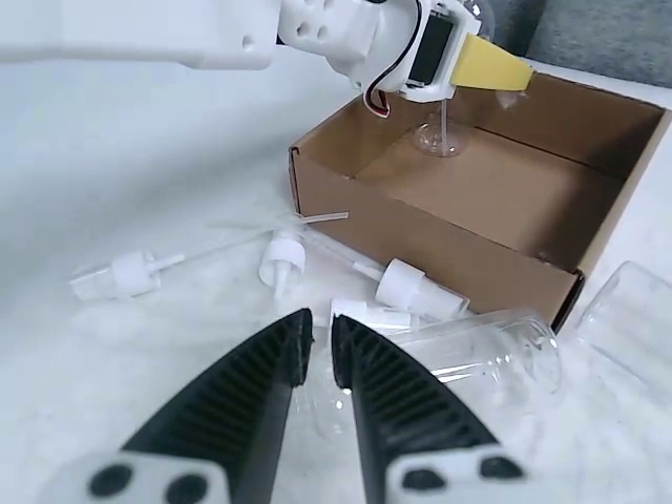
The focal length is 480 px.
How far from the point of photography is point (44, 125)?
36.9 centimetres

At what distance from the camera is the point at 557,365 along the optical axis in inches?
8.53

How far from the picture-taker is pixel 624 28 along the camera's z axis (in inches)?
15.21

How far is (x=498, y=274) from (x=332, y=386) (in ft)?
0.30

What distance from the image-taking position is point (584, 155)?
32.0 centimetres

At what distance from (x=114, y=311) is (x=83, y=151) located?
0.500ft

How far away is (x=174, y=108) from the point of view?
377mm

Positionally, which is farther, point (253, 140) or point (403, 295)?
point (253, 140)

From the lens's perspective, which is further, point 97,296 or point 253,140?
point 253,140

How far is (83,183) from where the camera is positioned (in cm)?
32.1

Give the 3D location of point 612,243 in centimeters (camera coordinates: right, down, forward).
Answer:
(15.6, -0.1, 26.4)

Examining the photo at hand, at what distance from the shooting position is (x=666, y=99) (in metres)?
0.39

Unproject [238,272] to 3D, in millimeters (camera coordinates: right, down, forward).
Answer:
(-51, 16, 264)

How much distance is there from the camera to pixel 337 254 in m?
0.27

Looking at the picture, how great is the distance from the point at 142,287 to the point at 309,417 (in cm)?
11.7

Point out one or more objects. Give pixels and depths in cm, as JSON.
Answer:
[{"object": "bottle", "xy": [440, 130], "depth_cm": 35.2}, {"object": "box", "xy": [492, 201], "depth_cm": 29.8}]

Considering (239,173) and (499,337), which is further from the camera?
(239,173)

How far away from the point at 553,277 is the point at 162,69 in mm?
367
